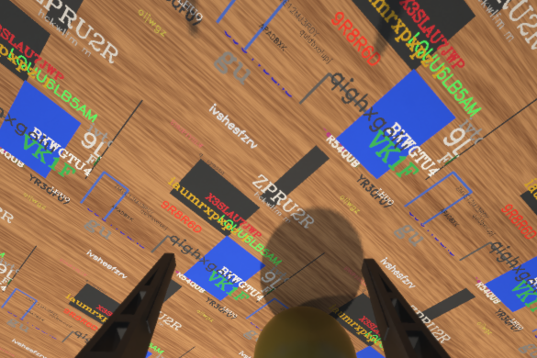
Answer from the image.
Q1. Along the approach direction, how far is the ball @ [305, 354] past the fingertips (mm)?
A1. About 8 millimetres, forward only.

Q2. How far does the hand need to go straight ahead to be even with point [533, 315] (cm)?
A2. Looks like 4.8 centimetres.

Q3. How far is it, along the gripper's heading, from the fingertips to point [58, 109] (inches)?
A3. Around 2.9 inches forward.

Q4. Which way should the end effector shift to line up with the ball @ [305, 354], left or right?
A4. Going by the photo, right.

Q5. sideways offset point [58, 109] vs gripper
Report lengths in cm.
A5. 12.6 centimetres left to line up with point [58, 109].

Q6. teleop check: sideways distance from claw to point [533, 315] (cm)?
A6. 19.0 centimetres right, roughly.

